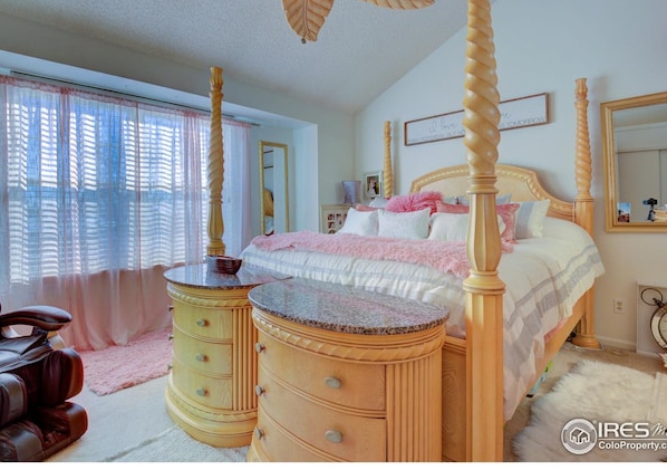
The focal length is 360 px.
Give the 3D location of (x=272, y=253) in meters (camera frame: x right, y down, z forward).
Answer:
(-0.36, 0.11, 2.11)

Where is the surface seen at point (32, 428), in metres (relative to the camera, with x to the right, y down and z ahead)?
(-1.26, 0.81, 1.52)

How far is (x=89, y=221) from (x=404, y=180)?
2.95m

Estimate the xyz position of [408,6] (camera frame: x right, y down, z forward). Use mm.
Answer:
(310, -939, 1458)

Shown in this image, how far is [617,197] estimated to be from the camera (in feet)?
8.72

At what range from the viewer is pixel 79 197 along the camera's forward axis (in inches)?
110

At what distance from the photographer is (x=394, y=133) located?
4.01 meters

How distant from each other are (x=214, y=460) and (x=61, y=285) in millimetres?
2045

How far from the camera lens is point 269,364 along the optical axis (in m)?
1.29

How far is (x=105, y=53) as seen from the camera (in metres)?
2.55

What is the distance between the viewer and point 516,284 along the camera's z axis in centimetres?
136

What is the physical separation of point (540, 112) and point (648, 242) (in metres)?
1.30

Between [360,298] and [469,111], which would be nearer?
[469,111]

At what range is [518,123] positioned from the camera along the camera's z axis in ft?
10.2

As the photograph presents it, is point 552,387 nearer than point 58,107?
Yes

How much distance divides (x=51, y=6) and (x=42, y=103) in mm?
740

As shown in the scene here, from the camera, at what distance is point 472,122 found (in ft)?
3.56

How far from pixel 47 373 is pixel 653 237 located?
378 cm

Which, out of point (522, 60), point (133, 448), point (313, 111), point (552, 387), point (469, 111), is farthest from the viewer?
point (313, 111)

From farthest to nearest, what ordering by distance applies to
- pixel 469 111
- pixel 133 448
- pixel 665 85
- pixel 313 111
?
pixel 313 111 > pixel 665 85 > pixel 133 448 > pixel 469 111

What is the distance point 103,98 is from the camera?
9.40 feet

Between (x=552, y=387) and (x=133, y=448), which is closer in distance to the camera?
(x=133, y=448)

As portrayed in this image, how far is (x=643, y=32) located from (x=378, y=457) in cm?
331
